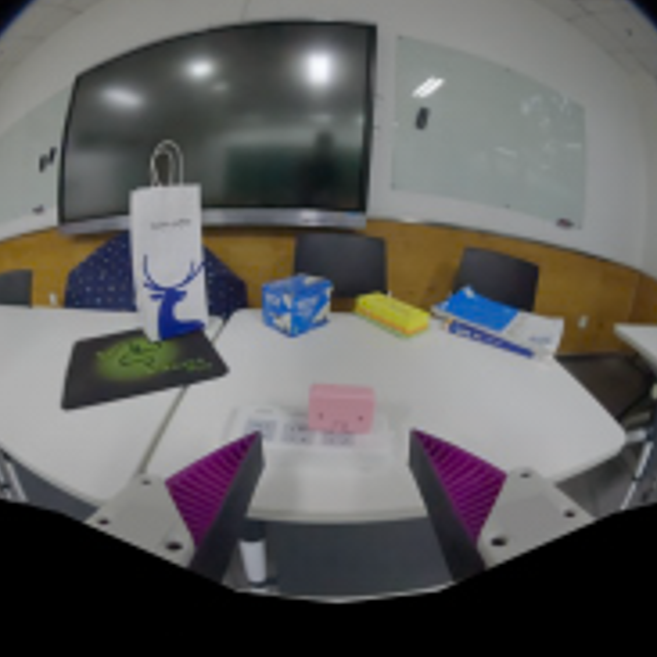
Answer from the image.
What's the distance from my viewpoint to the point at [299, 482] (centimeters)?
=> 31.8
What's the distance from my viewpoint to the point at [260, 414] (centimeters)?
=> 37.6
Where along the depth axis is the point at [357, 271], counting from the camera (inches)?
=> 58.4
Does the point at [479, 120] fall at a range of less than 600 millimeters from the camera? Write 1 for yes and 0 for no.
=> 0
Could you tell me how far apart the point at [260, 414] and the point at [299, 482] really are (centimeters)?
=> 10.1
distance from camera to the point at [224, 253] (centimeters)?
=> 170.2
